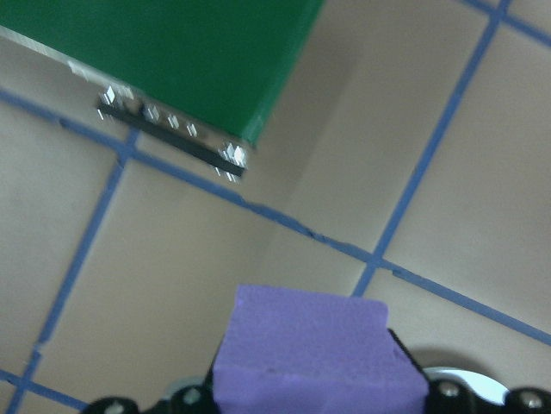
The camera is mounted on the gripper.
Q: distance from camera to point (205, 203)? A rough figure will do.
A: 349 millimetres.
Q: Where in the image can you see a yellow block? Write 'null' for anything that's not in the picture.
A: null
Q: Do you see a purple foam block anywhere?
A: Yes.
